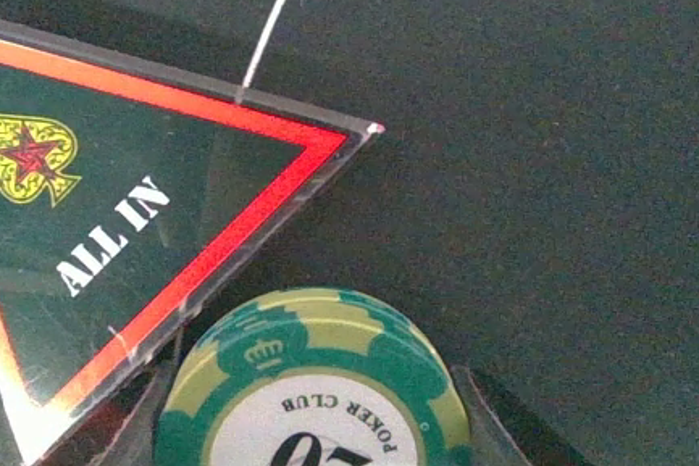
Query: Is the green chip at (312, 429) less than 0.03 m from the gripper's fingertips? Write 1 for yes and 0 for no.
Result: 1
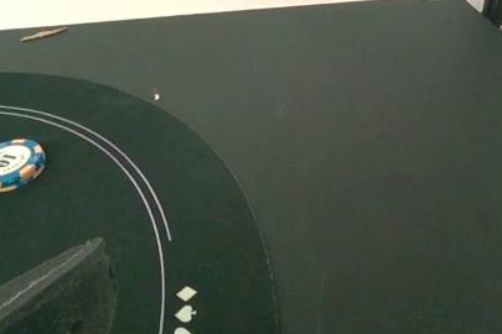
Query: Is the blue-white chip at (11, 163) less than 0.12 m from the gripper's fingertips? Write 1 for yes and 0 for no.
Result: 0
